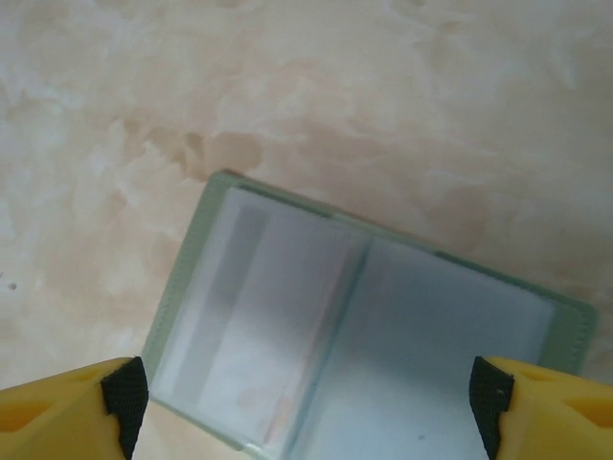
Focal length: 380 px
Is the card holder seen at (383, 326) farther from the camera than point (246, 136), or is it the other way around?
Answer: point (246, 136)
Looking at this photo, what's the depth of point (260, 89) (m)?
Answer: 0.172m
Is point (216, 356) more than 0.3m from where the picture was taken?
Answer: nope
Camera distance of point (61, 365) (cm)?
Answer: 17.9cm
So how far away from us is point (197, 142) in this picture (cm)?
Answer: 17.6cm
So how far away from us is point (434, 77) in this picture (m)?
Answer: 0.155m
